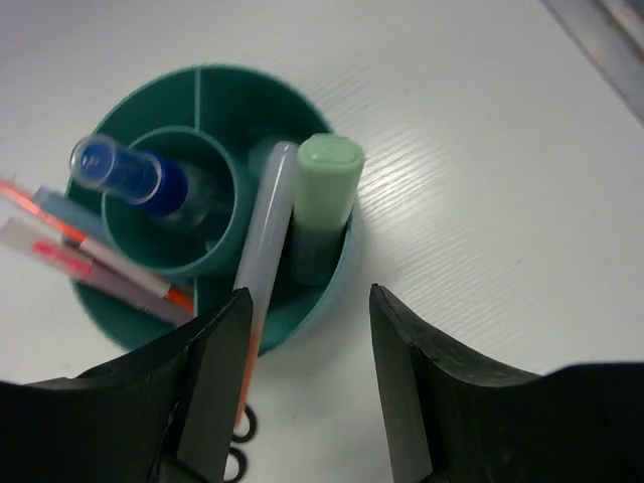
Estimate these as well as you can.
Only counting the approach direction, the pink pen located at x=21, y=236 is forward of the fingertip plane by 0.036 meters.
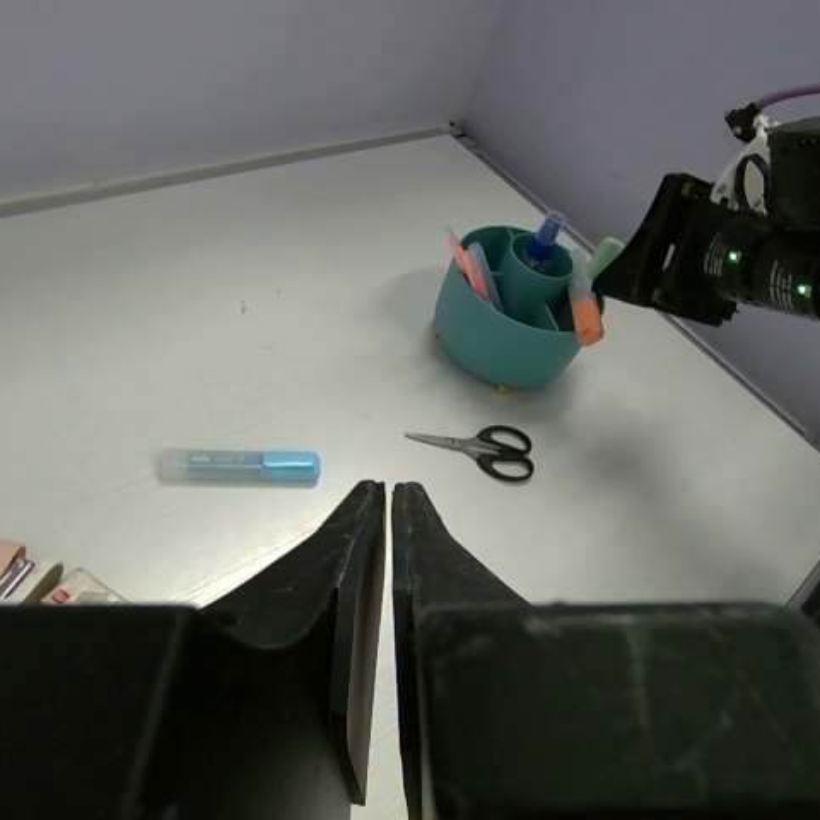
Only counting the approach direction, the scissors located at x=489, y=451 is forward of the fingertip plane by 0.268 meters.
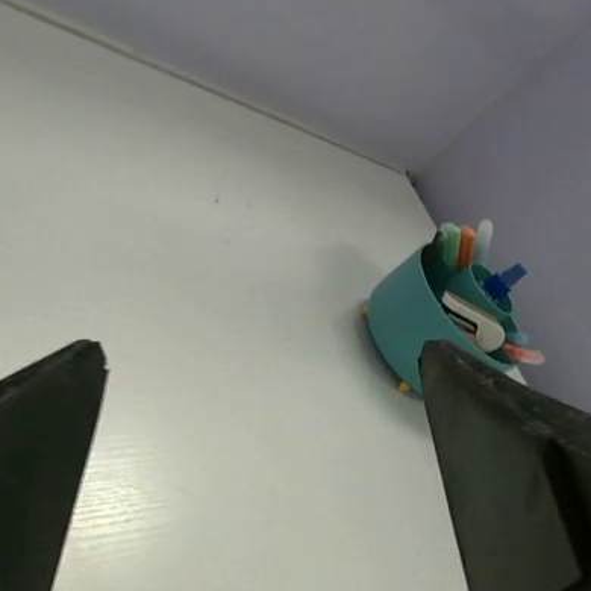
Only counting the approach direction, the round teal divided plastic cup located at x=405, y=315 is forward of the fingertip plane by 0.246 meters.
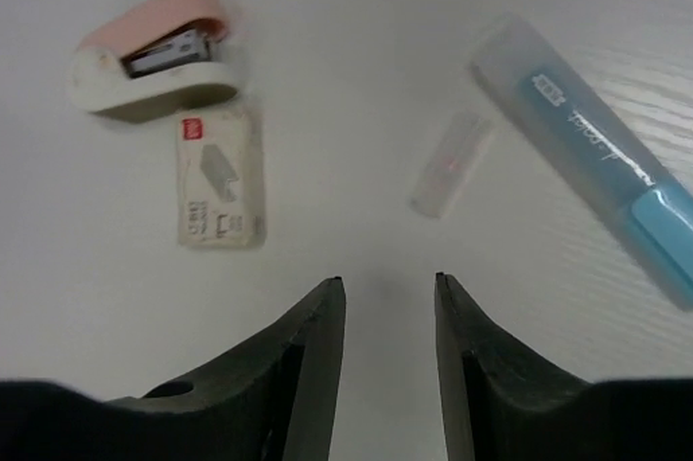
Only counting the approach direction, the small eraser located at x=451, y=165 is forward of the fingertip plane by 0.061 meters.
